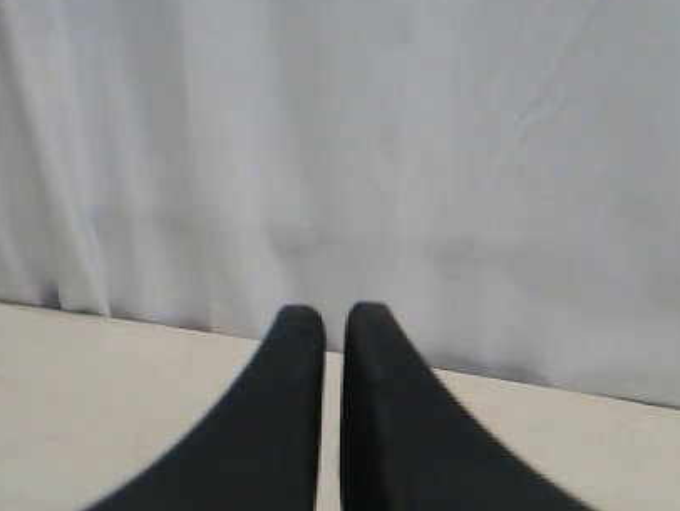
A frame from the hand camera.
Q1. What is the direct line distance between pixel column 448, row 82 and pixel column 432, row 382 in m? Round it. Number only.
A1. 0.55

Q2. What is the direct line distance between pixel column 489, row 304 and pixel column 280, row 367 in m? Round it. Number only.
A2. 0.62

Q3. What is the direct line distance between pixel column 508, row 168 and pixel column 270, row 478 in m? Round it. Number only.
A3. 0.59

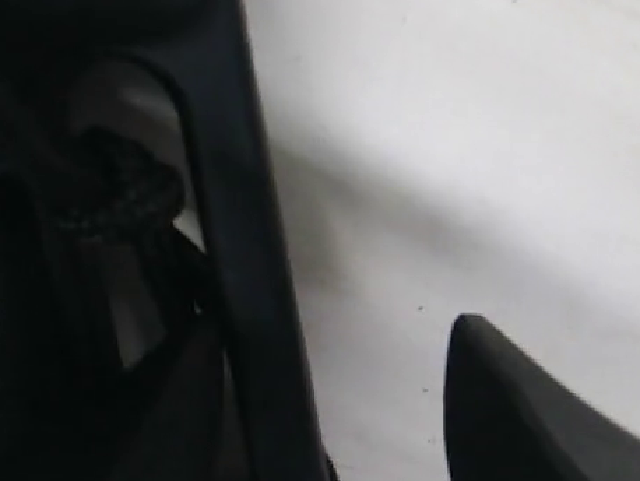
Q4. What is the direct line distance between pixel column 280, row 428 and pixel column 32, row 290 in m? Round it. Number only.
A4. 0.05

Q5. What is the direct line distance between pixel column 166, row 353 and pixel column 137, row 112 in m? Round it. Number only.
A5. 0.07

Q6. What is the direct line distance between pixel column 158, row 146 and pixel column 568, row 189 in m? Round it. Number only.
A6. 0.10

